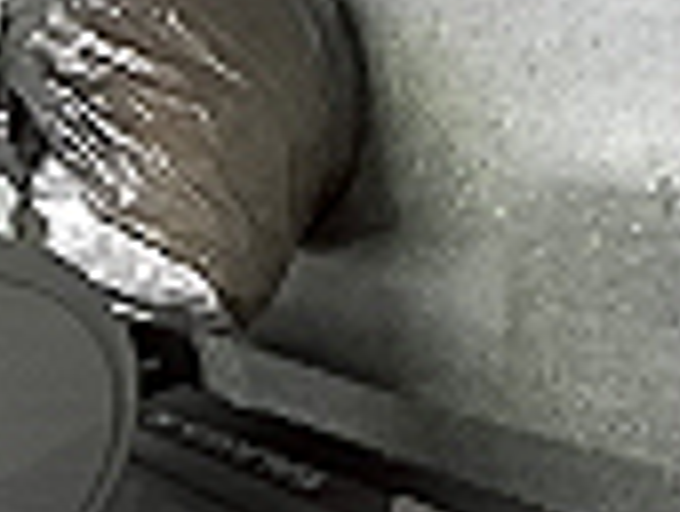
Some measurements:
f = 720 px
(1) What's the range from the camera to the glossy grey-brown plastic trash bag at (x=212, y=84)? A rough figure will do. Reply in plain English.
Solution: Somewhere near 44 cm.
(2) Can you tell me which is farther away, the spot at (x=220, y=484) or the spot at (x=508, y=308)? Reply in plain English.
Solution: Farther: the spot at (x=508, y=308)
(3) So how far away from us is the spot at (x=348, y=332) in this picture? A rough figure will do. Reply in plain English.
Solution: Roughly 59 cm from the viewpoint.
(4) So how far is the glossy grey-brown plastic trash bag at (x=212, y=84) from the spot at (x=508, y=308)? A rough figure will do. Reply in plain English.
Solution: I'd say 24 cm.
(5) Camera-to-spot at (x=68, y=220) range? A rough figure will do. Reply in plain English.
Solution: The depth is 48 cm.
